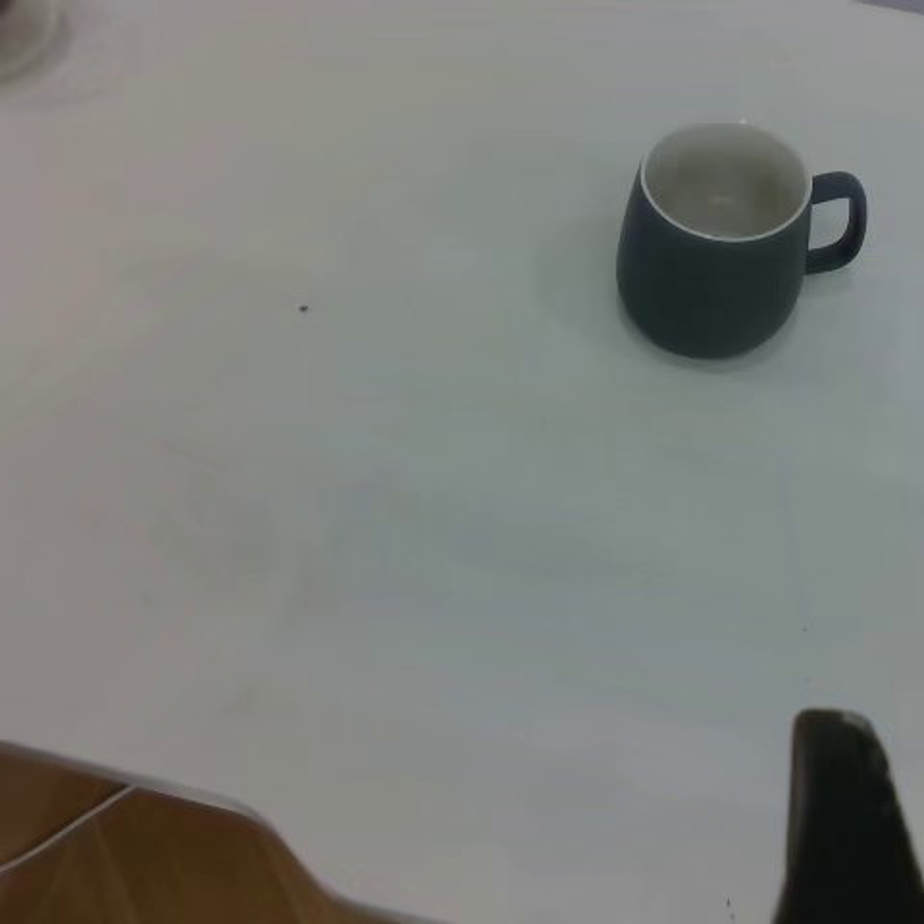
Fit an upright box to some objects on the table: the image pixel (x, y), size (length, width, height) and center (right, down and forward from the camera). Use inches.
1. dark gray mug: [715, 258], [4.9, 3.5, 3.1], [5.2, -4.6, 21.9] in

